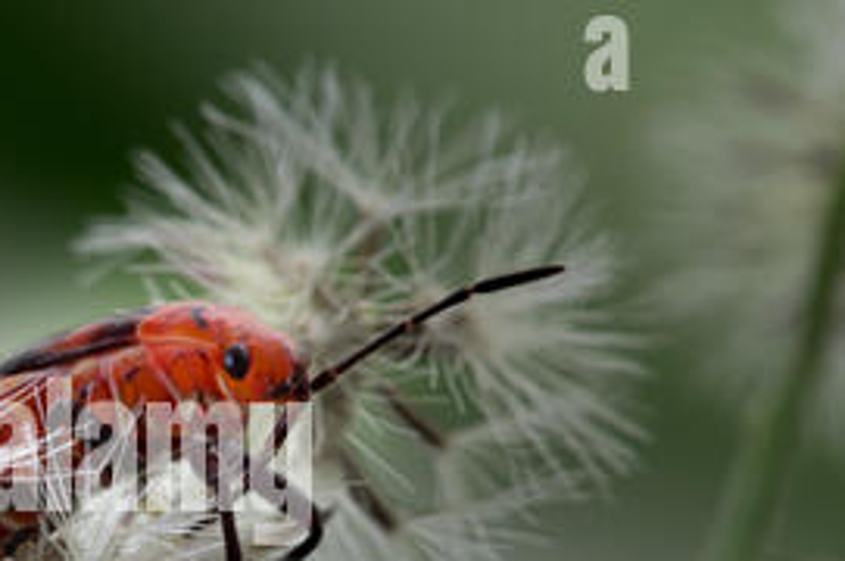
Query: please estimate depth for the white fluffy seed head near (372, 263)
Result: about 0.077 m
